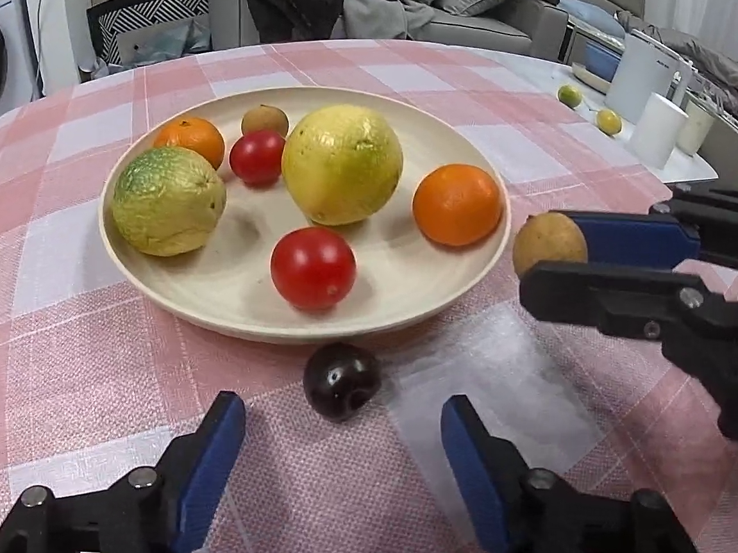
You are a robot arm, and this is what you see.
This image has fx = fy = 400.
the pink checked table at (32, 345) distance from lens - 5.1 inches
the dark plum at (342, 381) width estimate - 1.0 inches
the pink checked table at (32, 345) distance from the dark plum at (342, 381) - 5.3 inches
